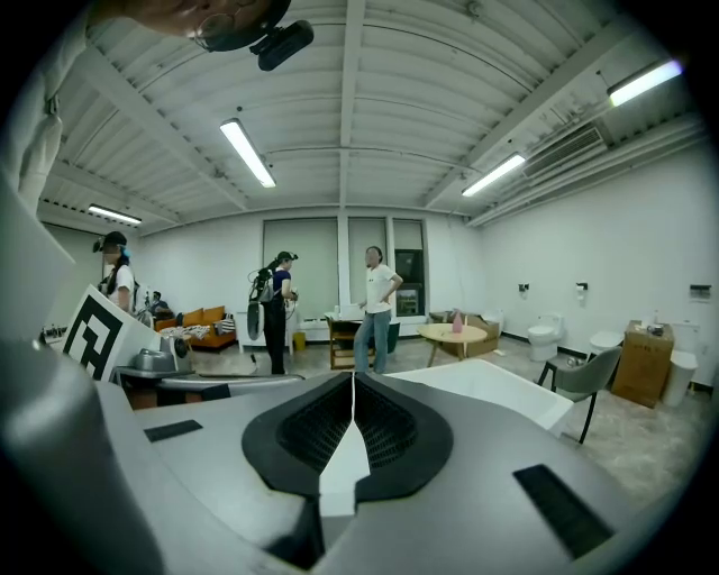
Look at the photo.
farther item, the spot at x=221, y=197 vs the spot at x=446, y=166	the spot at x=221, y=197
distance between the spot at x=446, y=166 and the spot at x=331, y=335	2.93 m
depth at the spot at x=510, y=240	2.57 m
deeper object, the spot at x=434, y=303 vs the spot at x=331, y=335	the spot at x=434, y=303
range to the spot at x=235, y=160	1.64 m
camera depth of the spot at x=243, y=213	2.91 m
dist the spot at x=510, y=240 to the spot at x=434, y=303	1.99 m
